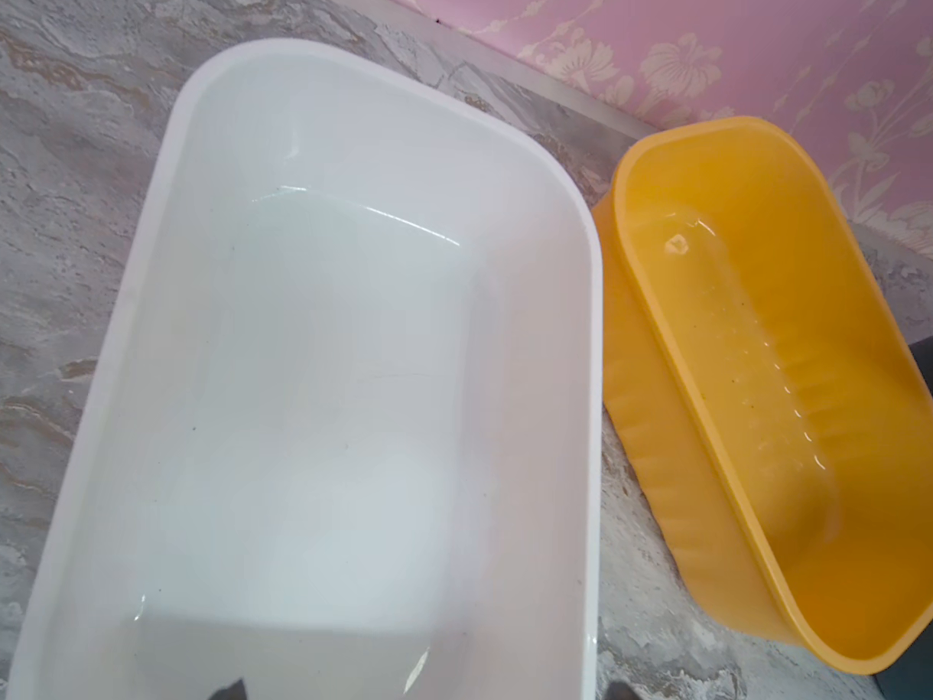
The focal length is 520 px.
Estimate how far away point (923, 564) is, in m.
0.264
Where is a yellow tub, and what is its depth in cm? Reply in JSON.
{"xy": [794, 459], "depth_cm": 31.6}
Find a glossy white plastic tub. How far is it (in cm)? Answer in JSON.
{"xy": [326, 516], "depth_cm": 21.4}
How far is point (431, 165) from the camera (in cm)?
22.1
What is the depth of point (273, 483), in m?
0.209
